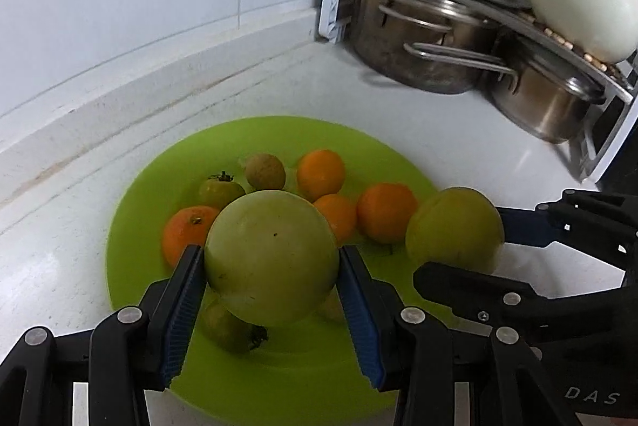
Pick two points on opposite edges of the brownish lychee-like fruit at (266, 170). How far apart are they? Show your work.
True size ≈ 2.7 cm
Edges: (244, 172), (285, 170)
Apparent size = sqrt((285 - 244)^2 + (172 - 170)^2) = 41 px
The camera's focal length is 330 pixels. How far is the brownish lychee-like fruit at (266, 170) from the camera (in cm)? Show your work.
Depth = focal length * true size / apparent size = 330 * 2.7 / 41 = 21.7 cm
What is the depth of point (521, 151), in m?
0.293
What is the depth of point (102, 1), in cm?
21.3
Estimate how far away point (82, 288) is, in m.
0.172
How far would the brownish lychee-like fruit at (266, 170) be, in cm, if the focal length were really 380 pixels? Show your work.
Depth = focal length * true size / apparent size = 380 * 2.7 / 41 = 25.0 cm
